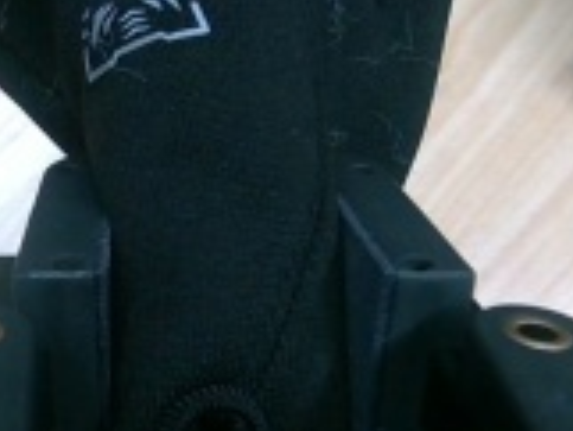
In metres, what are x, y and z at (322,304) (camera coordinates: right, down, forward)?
(0.004, 0.011, 0.094)

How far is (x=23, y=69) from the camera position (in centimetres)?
10.7

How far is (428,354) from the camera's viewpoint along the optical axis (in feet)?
0.290

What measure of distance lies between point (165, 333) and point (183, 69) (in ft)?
0.106

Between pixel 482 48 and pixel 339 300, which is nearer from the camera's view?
pixel 339 300

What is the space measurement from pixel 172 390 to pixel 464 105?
11.47 inches

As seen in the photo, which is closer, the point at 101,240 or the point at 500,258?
the point at 101,240

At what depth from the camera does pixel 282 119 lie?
3.80 inches

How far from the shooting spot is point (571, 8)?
15.60 inches

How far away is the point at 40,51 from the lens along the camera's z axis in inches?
4.17

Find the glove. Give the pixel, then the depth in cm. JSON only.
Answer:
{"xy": [204, 158], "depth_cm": 9.4}

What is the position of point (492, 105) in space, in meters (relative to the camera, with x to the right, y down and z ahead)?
(0.088, -0.048, 0.359)

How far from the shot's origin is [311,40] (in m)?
0.101

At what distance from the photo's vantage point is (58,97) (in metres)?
0.107

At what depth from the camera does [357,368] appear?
0.092m

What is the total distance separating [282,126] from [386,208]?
0.016 m

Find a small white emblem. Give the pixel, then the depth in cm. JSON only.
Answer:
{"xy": [140, 12], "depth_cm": 9.6}
